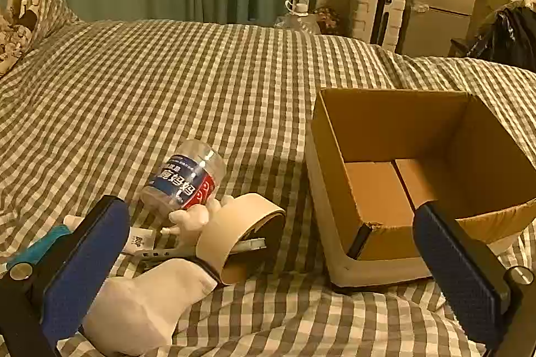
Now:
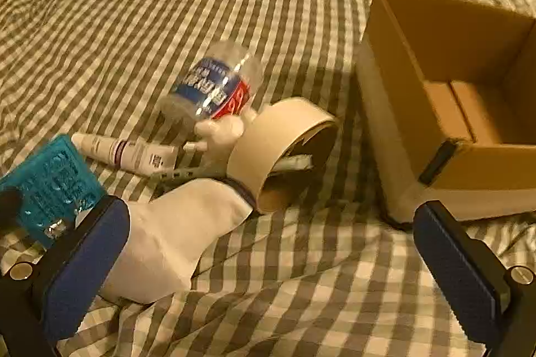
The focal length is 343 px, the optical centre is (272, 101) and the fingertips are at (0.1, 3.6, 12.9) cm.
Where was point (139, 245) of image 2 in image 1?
[129, 311]
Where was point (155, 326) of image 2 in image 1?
out of view
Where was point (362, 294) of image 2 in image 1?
[302, 344]
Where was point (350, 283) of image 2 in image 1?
[294, 337]
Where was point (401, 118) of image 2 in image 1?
[333, 206]
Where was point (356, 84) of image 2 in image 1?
[306, 172]
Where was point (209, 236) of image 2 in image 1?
[184, 304]
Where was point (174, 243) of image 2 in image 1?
[156, 310]
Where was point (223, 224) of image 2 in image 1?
[195, 294]
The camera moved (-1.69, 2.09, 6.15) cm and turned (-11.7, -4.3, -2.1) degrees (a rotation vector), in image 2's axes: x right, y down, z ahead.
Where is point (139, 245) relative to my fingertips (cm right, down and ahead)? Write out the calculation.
In image 1: (129, 311)
Lens distortion: too large to triangulate
Depth: about 18.6 cm
Right of the camera: about -8.2 cm
Down from the camera: about 8.8 cm
Offset = (right, down, depth) - fingertips = (-8.2, 8.8, 18.6) - (0.1, 3.6, 12.9) = (-8.3, 5.2, 5.7) cm
Between the fingers? no
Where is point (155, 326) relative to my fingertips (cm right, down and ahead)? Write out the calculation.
In image 1: out of view, so can't triangulate
Depth: about 16.6 cm
Right of the camera: about -7.1 cm
Down from the camera: about 13.7 cm
Offset = (right, down, depth) - fingertips = (-7.1, 13.7, 16.6) - (0.1, 3.6, 12.9) = (-7.2, 10.1, 3.7) cm
Between the fingers? no
